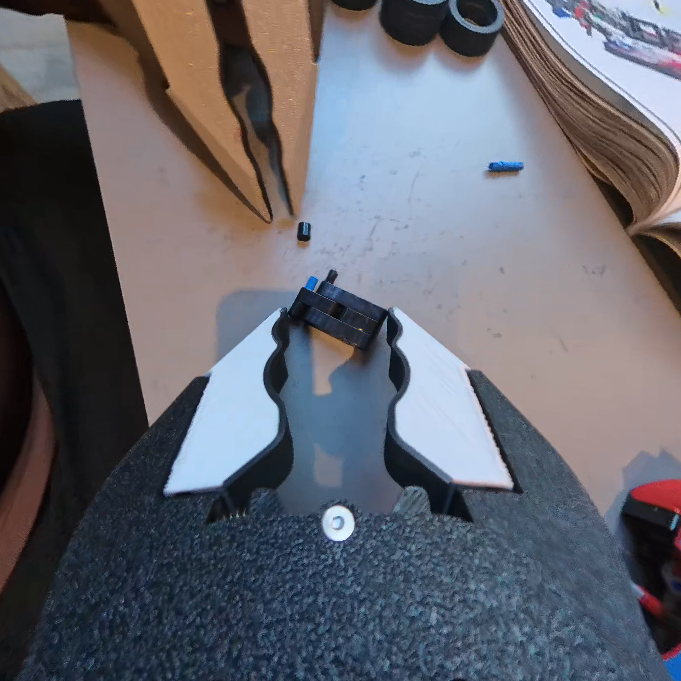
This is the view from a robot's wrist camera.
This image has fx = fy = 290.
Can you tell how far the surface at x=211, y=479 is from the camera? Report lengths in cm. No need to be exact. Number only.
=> 6
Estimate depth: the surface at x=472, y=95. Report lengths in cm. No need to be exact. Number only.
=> 20
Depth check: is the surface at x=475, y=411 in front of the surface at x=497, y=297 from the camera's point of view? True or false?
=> True
